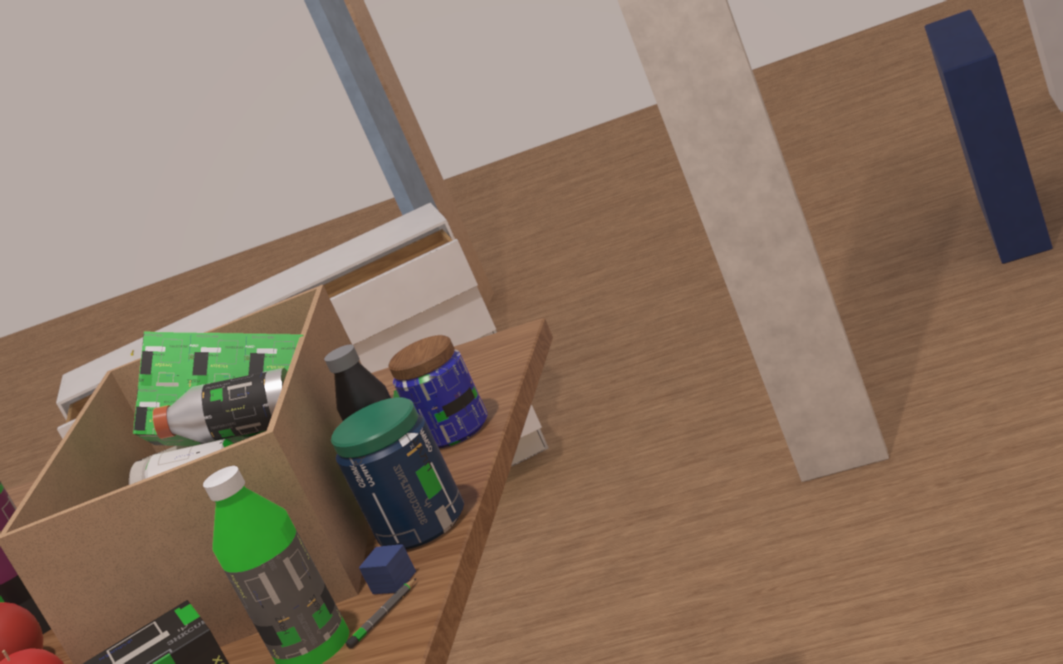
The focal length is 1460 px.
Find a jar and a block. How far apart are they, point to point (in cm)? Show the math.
Jar: at (397, 473), depth: about 128.2 cm
Block: at (387, 569), depth: about 123.9 cm
Difference in the image plane: about 7.8 cm
Depth difference = 128.2 - 123.9 = 4.3 cm
Straight-line distance = sqrt(difference in the image plane^2 + depth difference^2) = sqrt(7.8^2 + 4.3^2) = 8.9 cm
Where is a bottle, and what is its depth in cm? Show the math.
Pixel: (222, 408)
Edges: (153, 424), (278, 398)
Apparent size = sqrt((278 - 153)^2 + (424 - 398)^2) = 128 px
Physical size: about 12.4 cm
Depth = focal length * physical size / apparent size = 1460 * 12.4 / 128 = 141.4 cm
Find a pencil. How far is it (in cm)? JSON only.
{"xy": [379, 615], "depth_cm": 121.5}
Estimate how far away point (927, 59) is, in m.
4.88
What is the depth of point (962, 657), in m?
2.11
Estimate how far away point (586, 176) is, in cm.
524.0
